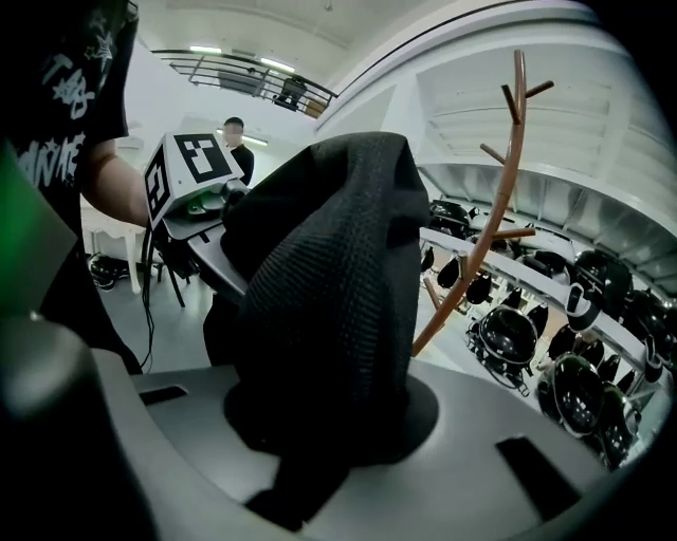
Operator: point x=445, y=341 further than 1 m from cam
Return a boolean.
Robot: False
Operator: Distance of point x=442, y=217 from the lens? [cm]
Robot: 76.3 cm
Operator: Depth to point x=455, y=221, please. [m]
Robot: 0.753 m
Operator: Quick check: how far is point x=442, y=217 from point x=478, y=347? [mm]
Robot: 677 mm
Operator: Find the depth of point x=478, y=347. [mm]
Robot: 543 mm
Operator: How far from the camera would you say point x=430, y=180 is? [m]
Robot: 1.070 m
